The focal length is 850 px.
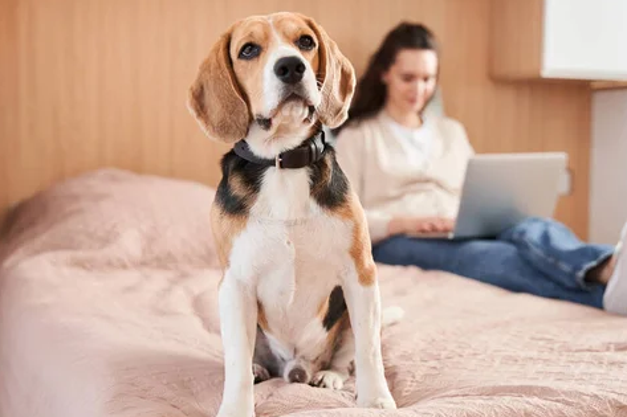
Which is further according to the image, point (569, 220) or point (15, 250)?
point (569, 220)

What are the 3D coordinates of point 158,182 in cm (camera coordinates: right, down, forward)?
(-46, -8, 254)

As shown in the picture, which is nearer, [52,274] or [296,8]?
[52,274]

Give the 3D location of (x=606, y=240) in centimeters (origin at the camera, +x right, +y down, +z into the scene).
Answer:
(118, 13, 339)

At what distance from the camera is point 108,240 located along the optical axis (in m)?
2.23

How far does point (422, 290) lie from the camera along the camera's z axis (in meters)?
2.01

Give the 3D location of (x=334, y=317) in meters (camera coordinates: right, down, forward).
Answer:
(0.03, 0.16, 1.28)

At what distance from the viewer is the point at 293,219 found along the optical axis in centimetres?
113

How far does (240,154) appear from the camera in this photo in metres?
1.18

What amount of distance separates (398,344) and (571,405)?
0.40 m

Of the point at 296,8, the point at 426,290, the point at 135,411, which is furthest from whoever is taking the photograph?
the point at 296,8

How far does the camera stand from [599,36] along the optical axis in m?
2.96

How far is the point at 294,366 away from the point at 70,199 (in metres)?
1.32

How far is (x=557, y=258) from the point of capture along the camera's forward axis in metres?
2.03

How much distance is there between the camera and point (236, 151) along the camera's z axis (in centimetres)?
119

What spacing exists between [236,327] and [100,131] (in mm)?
1773

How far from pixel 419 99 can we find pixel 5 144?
4.32 ft

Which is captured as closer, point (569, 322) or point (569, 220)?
point (569, 322)

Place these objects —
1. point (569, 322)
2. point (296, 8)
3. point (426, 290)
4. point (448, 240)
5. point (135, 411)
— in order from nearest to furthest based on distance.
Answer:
1. point (135, 411)
2. point (569, 322)
3. point (426, 290)
4. point (448, 240)
5. point (296, 8)

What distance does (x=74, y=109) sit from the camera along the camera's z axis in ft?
8.91

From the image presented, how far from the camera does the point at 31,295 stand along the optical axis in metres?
1.82

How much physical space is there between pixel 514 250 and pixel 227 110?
124 cm

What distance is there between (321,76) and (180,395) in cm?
49
